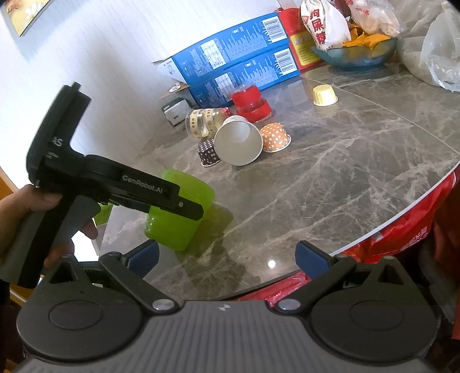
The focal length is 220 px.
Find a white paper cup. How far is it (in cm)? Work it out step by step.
Pixel: (238, 141)
Opposite edges: (219, 128), (257, 157)
Apparent span = √((257 − 219)² + (157 − 128)²) = 48 px
Physical span ≈ 7.1 cm
Distance = focal length × physical span / apparent span = 220 × 7.1 / 48 = 32.5 cm
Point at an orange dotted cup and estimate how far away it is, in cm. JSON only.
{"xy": [275, 136], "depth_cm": 30.4}
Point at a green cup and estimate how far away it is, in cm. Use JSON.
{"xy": [173, 231], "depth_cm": 22.9}
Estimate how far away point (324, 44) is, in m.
0.37
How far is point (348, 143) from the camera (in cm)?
25.2
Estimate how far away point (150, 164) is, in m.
0.54
